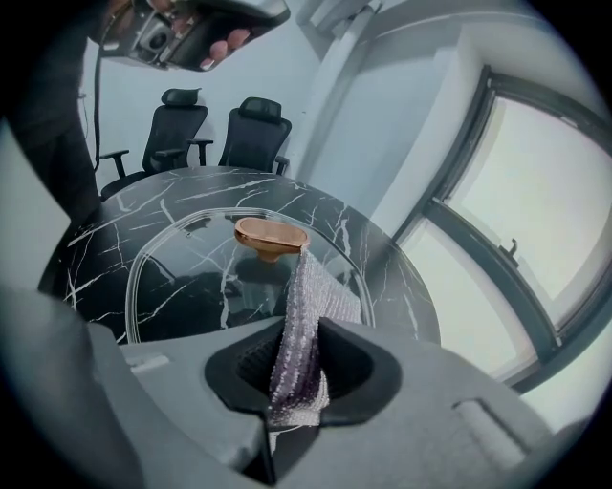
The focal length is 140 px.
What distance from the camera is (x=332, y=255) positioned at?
0.869ft

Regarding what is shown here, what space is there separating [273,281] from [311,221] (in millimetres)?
208

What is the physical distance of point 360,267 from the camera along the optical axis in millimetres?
267

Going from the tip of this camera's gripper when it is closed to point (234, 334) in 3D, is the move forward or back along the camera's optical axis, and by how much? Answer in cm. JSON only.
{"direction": "back", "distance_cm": 3.9}

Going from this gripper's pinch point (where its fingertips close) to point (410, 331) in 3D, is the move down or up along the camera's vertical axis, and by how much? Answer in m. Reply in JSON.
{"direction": "down", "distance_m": 0.086}

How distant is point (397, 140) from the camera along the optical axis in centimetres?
43.8

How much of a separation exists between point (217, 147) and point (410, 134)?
1.330m

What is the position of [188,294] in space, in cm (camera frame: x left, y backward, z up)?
(12.2, -11.8, -5.1)

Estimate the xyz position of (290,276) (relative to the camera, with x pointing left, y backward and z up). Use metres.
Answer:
(0.024, -0.192, -0.043)

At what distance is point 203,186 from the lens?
29.5cm

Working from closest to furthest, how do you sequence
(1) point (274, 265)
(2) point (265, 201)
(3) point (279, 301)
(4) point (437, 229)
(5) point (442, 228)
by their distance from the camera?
(3) point (279, 301), (1) point (274, 265), (2) point (265, 201), (5) point (442, 228), (4) point (437, 229)

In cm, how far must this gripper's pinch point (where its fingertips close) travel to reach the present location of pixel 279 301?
5.8

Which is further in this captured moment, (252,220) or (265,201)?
(265,201)

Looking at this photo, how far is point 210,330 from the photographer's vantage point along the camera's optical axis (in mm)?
104

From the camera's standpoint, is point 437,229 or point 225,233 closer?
point 225,233

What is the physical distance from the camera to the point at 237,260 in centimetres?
17.9

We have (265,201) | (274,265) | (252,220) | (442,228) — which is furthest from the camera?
(442,228)

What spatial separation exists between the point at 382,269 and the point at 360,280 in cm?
9.5

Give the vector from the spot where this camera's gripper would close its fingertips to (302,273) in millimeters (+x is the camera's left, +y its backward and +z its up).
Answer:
(-2, -14, 28)

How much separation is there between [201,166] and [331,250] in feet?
1.710

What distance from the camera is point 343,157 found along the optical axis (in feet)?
2.460

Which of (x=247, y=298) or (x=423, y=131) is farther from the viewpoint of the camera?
(x=423, y=131)

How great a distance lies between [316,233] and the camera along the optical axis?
1.005ft

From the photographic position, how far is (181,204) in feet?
0.706

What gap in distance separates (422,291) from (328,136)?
1118 millimetres

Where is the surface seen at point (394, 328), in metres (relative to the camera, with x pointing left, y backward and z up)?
(-0.129, -0.178, -0.124)

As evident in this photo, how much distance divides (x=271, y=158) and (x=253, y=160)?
14.8 cm
